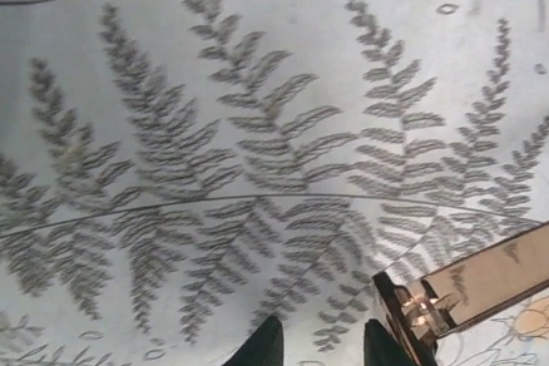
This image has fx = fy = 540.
the cloth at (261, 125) from gripper fingertips (cm) = 5.7
